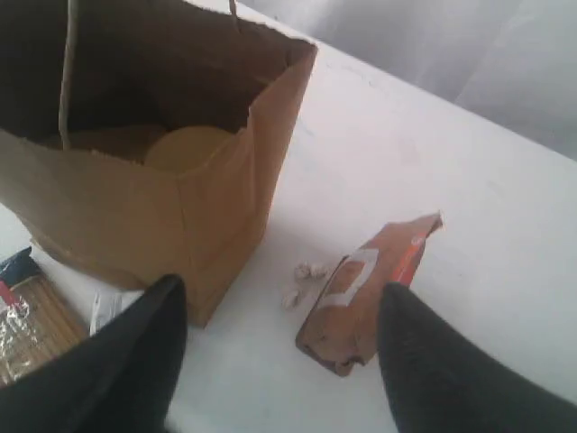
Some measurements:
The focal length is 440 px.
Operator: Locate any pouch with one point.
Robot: (361, 294)
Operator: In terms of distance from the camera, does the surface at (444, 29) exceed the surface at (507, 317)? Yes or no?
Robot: Yes.
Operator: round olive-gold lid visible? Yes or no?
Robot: Yes.
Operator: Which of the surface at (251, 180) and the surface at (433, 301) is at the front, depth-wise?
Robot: The surface at (251, 180).
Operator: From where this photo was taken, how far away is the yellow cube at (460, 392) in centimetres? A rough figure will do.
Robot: I can't find the yellow cube in this picture.
